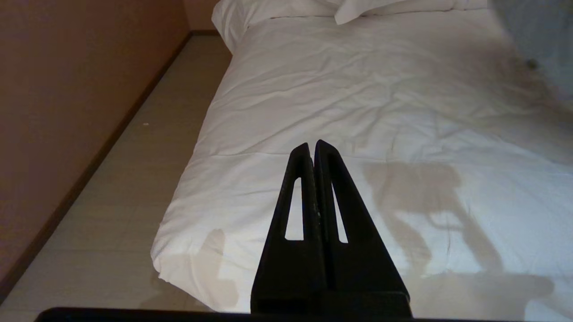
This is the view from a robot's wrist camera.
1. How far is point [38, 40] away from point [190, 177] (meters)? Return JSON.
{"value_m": 1.00}
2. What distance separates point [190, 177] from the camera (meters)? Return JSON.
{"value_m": 0.47}
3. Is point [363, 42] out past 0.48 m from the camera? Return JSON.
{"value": true}
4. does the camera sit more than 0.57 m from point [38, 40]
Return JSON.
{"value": true}
